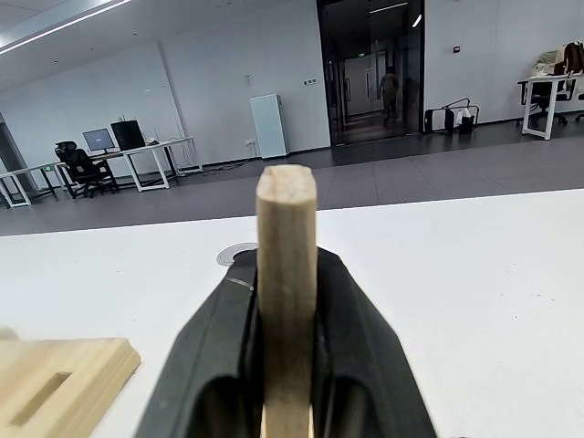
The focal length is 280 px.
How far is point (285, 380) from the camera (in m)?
0.062
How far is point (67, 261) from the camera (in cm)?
42.7
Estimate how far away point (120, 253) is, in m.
0.417
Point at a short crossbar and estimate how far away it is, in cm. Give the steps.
Location: (286, 264)
Edge pixels: (257, 301), (316, 301)
Apparent span = 316 - 257 = 59 px
True span ≈ 1.2 cm
Depth = focal length · true span / apparent span = 280 · 1.2 / 59 = 5.7 cm
